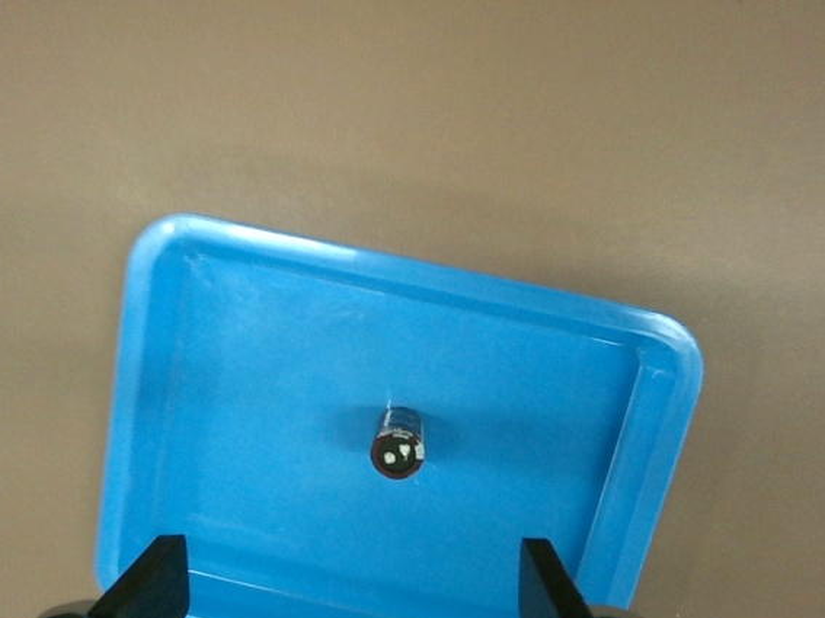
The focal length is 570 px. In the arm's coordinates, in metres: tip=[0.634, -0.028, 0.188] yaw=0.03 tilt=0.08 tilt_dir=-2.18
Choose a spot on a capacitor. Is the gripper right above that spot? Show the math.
Capacitor: at (397, 447)
Spot straight below the gripper: (385, 418)
Error right in the image ≈ 0.008 m
Error up in the image ≈ -0.011 m
Image right, in the arm's axes = (cos(yaw), sin(yaw)) = (cos(0.03), sin(0.03)) = (1.000, 0.030)
Image up, in the arm's axes = (-sin(yaw), cos(yaw)) = (-0.030, 1.000)
Move = error right × image right + error up × image up = 0.008 × (1.000, 0.030) + (-0.011) × (-0.030, 1.000) = (0.008, -0.011) m
Target = tip + move = (0.634, -0.028) + (0.008, -0.011) = (0.642, -0.039) m
Length of the move = √(0.008² + (-0.011)²) = 0.014 m
Lined up (within 0.02 m)? 0.014 < 0.02, so yes
